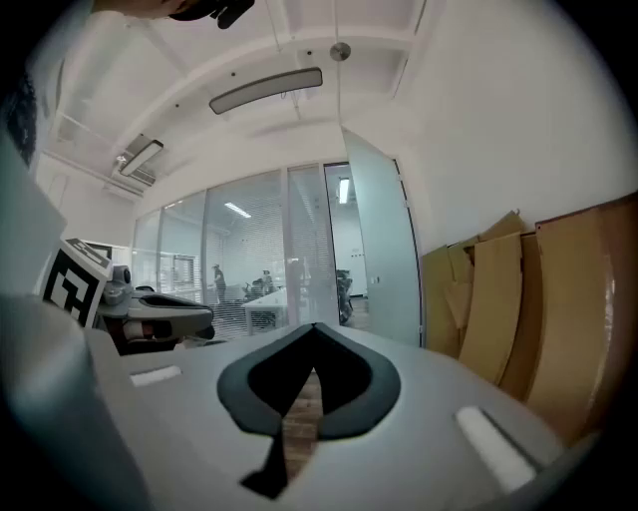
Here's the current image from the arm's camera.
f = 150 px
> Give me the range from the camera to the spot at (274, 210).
about 59.6 inches
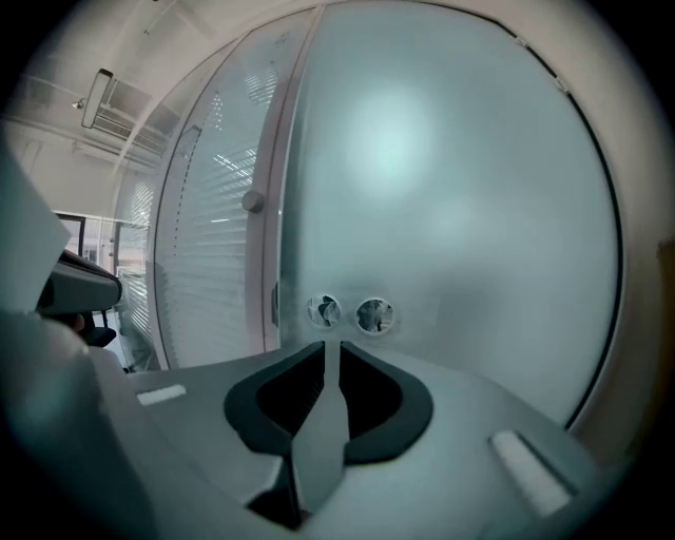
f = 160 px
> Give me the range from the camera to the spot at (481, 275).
about 6.2 inches
